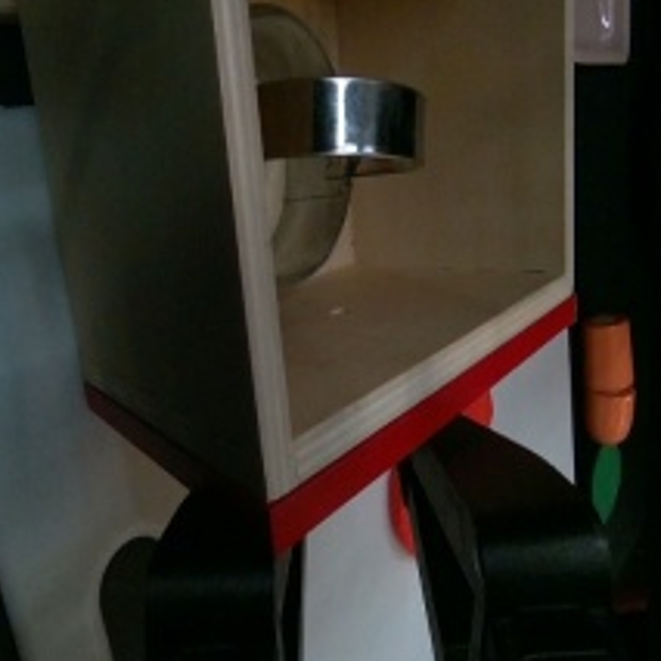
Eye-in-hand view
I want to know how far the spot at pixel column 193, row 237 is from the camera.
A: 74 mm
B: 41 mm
A
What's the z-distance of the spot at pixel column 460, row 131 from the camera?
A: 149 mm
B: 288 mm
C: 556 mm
A
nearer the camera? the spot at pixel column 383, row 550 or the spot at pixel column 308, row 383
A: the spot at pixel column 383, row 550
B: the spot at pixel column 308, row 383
B
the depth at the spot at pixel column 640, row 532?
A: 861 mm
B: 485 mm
B
